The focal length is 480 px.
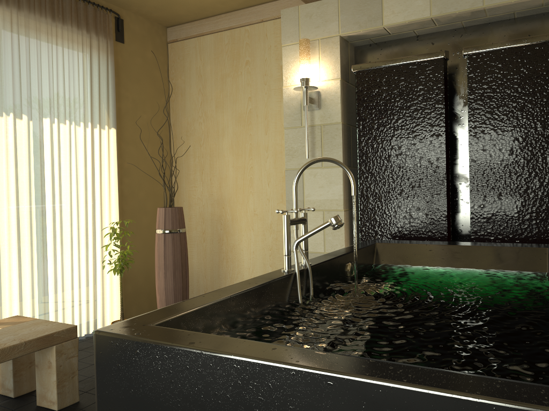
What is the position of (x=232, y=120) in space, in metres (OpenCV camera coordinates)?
(-0.37, -0.68, 4.18)

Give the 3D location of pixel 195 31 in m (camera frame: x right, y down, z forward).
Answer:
(-0.72, -1.52, 4.34)

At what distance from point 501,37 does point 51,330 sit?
3.21 m

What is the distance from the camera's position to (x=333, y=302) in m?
1.83

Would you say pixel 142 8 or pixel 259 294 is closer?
pixel 259 294

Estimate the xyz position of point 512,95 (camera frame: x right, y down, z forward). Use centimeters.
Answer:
(142, -61, 284)

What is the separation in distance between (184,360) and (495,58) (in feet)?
8.83

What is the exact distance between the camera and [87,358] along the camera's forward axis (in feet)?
10.3

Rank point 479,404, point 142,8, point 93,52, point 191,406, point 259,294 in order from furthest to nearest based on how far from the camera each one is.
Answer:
point 142,8, point 93,52, point 259,294, point 191,406, point 479,404

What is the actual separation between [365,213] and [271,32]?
1.77 m

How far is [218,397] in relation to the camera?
3.17ft

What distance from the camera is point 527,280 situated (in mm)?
2150

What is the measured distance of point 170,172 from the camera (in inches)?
141

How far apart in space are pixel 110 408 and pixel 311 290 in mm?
1007

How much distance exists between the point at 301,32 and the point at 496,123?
59.1 inches

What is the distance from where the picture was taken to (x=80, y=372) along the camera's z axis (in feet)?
9.51

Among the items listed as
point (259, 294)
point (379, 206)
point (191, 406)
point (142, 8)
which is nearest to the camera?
point (191, 406)

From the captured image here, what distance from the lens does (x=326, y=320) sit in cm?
158

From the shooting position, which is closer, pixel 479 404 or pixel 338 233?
pixel 479 404

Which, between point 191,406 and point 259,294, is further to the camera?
point 259,294

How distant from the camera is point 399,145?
3.17m

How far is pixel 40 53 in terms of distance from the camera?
10.9ft

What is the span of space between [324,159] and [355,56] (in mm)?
1914
